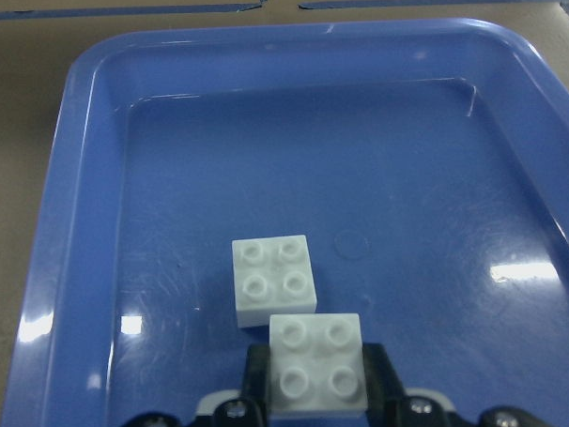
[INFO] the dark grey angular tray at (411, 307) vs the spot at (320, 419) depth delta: Not found
[INFO] blue tray pixel: (422, 176)
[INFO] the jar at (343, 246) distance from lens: Jar not found
